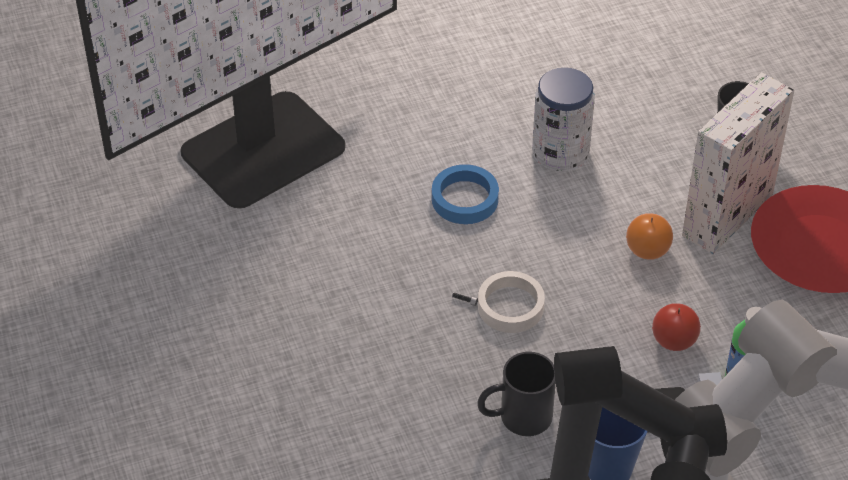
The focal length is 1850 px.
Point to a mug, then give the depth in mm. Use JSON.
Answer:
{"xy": [524, 394], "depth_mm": 2468}

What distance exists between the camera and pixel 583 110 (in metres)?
2.775

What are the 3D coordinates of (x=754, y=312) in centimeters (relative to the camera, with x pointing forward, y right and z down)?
(249.8, 44.6, 9.8)

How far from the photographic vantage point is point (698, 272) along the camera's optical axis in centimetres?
273.2

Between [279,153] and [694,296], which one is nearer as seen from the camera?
[694,296]

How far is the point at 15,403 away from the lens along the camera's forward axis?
2577mm

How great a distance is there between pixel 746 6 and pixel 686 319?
748 millimetres

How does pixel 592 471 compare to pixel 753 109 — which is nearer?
pixel 592 471

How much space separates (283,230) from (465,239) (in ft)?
0.900

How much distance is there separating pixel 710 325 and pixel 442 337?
0.387 meters

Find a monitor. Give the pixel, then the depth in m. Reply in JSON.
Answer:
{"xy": [208, 65], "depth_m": 2.688}

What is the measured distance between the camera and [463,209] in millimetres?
2783

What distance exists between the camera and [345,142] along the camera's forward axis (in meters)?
2.910

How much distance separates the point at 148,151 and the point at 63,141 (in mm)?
138

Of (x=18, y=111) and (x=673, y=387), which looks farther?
(x=18, y=111)

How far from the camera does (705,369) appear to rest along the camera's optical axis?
261.4 cm

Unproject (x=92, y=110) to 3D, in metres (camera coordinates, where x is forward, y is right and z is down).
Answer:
(2.958, -0.530, -0.207)

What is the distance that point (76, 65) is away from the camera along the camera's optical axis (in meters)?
3.027

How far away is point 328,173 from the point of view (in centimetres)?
286.6
